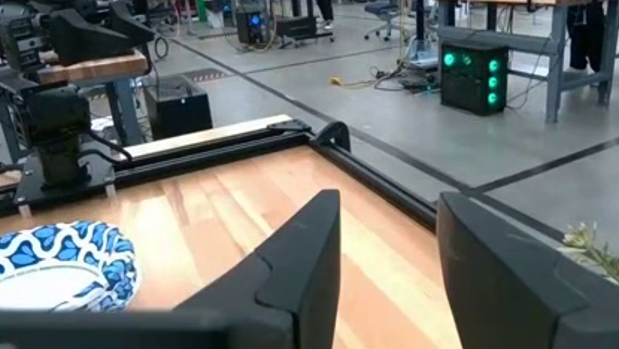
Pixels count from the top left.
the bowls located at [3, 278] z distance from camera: 0.45 m.
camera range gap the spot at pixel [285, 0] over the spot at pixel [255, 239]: 5.33 m.
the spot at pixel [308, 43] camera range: 5.86 m.
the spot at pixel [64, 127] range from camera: 0.67 m.
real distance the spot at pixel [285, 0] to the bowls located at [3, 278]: 5.89 m.
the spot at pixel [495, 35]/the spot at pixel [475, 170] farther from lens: The spot at pixel [495, 35].
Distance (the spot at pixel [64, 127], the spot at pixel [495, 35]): 3.44 m.
